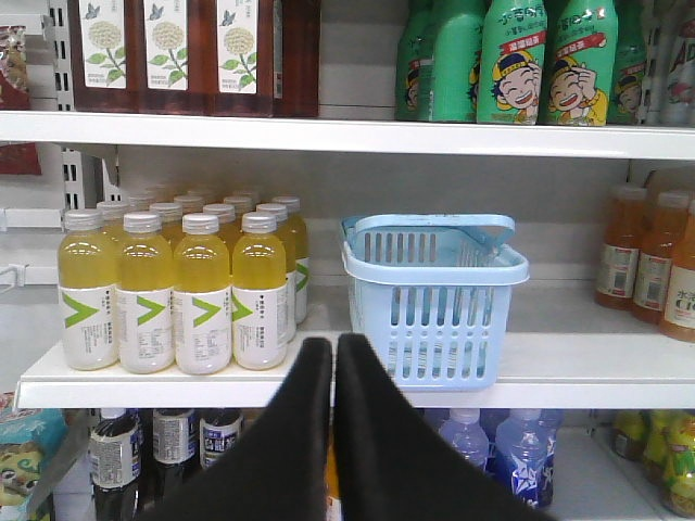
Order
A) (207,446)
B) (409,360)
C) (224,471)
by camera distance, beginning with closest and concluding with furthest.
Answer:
(224,471) < (409,360) < (207,446)

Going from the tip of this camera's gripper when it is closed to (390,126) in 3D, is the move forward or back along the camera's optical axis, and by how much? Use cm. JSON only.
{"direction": "forward", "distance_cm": 43.3}

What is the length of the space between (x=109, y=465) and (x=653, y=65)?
103.3 cm

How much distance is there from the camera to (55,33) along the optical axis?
0.849 m

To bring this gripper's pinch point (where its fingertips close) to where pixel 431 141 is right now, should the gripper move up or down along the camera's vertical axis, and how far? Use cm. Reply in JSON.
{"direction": "up", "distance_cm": 13.2}

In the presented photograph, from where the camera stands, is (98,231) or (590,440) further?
(590,440)

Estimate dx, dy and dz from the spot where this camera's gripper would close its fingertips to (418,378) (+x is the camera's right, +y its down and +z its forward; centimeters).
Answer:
(9.5, 12.5, 47.6)

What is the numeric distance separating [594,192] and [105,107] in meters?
0.794

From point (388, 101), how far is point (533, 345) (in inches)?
17.37

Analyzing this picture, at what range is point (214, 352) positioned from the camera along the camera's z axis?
24.48 inches

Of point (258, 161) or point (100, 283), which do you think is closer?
point (100, 283)

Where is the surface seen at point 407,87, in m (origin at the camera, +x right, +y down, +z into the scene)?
(0.106, -0.216, 0.765)

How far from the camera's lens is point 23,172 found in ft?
2.765

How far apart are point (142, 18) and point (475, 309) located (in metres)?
0.467

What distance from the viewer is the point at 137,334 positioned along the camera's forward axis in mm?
612

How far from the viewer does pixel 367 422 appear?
80mm

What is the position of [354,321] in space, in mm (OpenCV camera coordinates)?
(27, 106, 678)

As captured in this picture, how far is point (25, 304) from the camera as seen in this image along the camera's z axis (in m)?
0.936

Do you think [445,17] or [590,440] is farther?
[590,440]

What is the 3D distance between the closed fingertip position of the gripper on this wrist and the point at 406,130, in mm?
464

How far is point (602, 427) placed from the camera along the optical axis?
103.0 centimetres

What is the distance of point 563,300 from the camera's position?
90.8cm

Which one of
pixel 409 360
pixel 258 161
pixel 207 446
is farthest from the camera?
pixel 258 161

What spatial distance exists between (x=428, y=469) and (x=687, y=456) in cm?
95.8

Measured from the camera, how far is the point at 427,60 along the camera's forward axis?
69.6 cm

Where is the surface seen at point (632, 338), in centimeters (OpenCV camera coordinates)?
(42.5, 14.1, 76.5)

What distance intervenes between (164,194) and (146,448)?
0.374 m
